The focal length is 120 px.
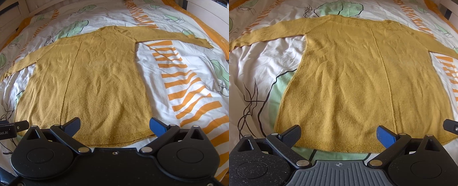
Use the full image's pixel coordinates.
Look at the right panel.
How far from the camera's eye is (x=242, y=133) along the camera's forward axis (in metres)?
0.140

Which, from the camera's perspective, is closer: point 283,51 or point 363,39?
point 283,51

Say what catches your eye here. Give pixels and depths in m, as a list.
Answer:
- mustard-yellow knitted long-sleeved sweater (357, 80): 0.248 m

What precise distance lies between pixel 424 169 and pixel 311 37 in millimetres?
370

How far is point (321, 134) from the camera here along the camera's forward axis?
0.187 m

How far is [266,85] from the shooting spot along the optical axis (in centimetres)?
23.5

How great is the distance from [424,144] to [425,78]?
0.257m

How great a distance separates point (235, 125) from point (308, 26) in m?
0.365

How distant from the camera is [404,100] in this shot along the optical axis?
22.4 centimetres

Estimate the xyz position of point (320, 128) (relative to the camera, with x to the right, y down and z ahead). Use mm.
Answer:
(-37, 58, 191)

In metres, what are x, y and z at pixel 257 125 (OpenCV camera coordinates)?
(-0.161, 0.059, 0.187)

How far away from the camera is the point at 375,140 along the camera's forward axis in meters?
0.184

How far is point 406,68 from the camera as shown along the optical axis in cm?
27.6

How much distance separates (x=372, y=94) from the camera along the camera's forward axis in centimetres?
23.1

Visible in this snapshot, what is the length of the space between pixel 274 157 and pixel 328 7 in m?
0.636

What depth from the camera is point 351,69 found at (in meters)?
0.263

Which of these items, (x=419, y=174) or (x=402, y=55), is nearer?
(x=419, y=174)

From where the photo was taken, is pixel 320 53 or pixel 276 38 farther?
pixel 276 38
